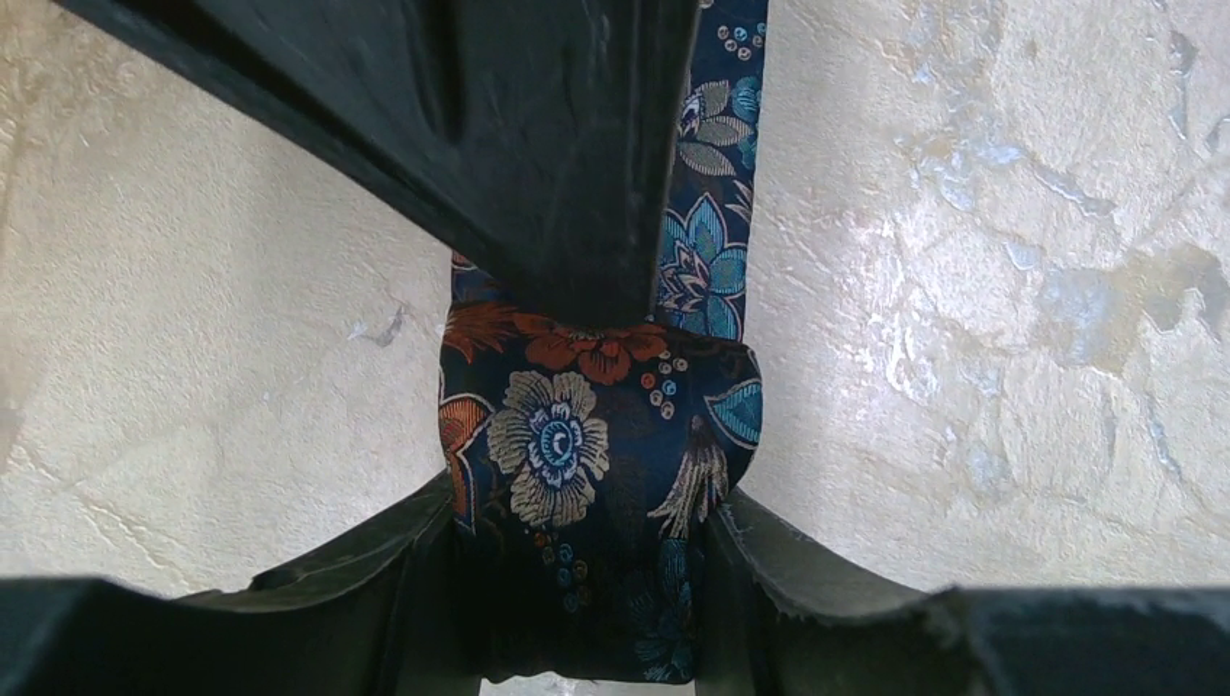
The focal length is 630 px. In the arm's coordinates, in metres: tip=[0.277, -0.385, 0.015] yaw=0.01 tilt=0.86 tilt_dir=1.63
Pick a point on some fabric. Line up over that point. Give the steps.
Fabric: at (599, 421)
Going straight down, the gripper lands at: (592, 453)
Gap right in the picture ≈ 0.007 m
Gap up in the picture ≈ 0.012 m
Picture right, in the arm's axes = (cos(yaw), sin(yaw)) = (cos(0.01), sin(0.01)) = (1.000, 0.010)
Picture up, in the arm's axes = (-sin(yaw), cos(yaw)) = (-0.010, 1.000)
Move = gap right × picture right + gap up × picture up = 0.007 × (1.000, 0.010) + 0.012 × (-0.010, 1.000) = (0.007, 0.012) m
New position = tip + move = (0.277, -0.385) + (0.007, 0.012) = (0.284, -0.373) m
Length of the move = √(0.007² + 0.012²) = 0.014 m
Lined up to begin with (within 0.02 m)? 0.014 < 0.02, so yes
